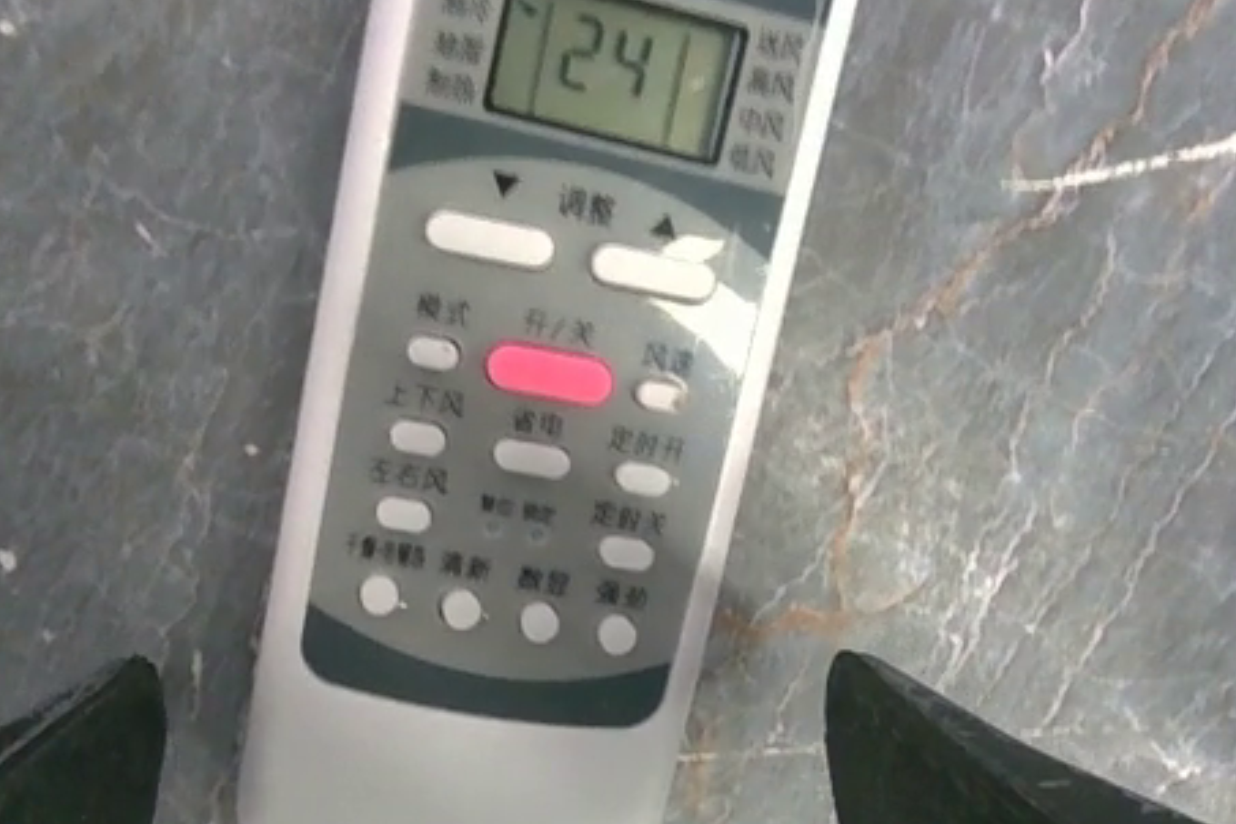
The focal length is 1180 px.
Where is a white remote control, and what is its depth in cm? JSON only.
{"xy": [609, 23], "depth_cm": 12.8}
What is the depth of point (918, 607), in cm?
16.5
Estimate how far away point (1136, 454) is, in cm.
16.4
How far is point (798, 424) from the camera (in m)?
0.157
